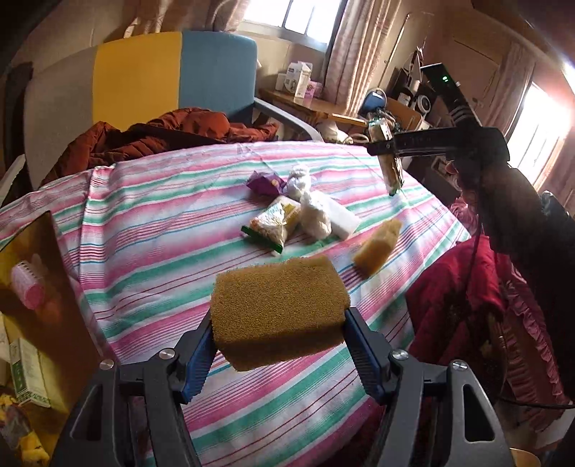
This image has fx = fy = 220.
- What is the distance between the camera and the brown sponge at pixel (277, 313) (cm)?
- 10.3 centimeters
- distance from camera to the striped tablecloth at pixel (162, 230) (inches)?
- 10.1 inches
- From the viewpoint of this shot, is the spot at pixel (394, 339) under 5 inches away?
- Nope
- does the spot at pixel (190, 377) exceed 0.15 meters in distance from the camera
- Nope
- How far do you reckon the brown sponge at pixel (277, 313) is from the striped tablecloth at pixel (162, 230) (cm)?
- 22.4 centimeters
